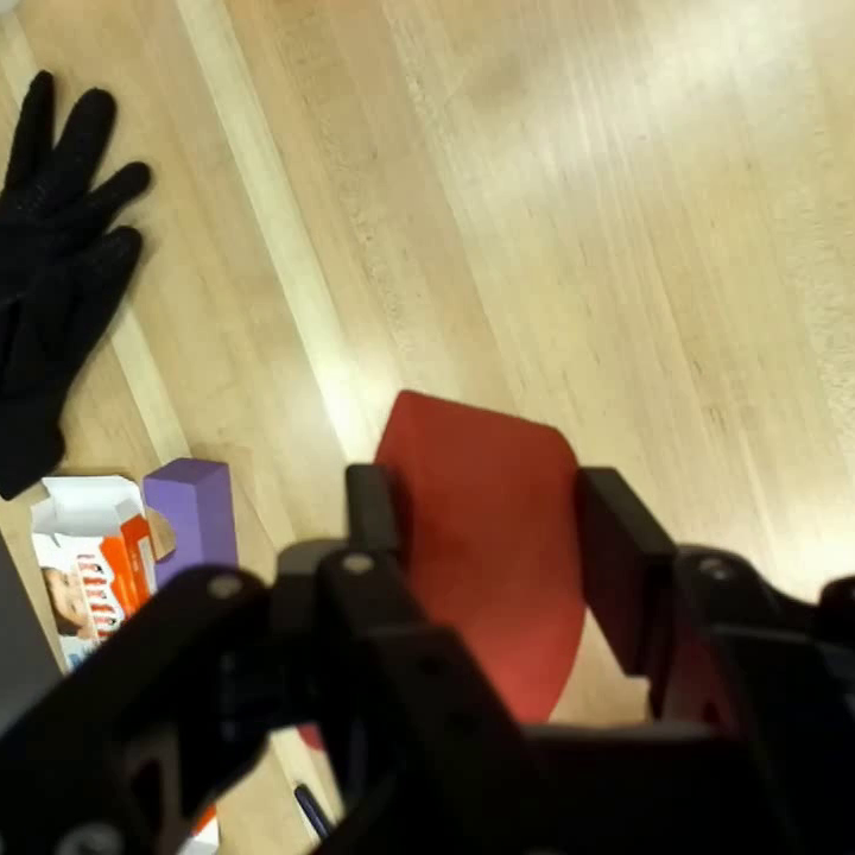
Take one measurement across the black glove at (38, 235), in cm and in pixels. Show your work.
Real span ≈ 24.8 cm
Edge pixels: (32, 80), (49, 473)
Span in the image = √((49 − 32)² + (473 − 80)²) = 393 px
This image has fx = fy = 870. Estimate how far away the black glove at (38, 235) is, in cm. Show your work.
Depth = focal length × real span / span in the image = 870 × 24.8 / 393 = 54.9 cm
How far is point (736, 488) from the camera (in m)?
0.399
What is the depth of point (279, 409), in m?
0.505
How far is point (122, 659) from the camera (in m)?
0.102
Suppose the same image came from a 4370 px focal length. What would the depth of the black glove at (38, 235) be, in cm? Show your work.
Depth = focal length × real span / span in the image = 4370 × 24.8 / 393 = 275.8 cm
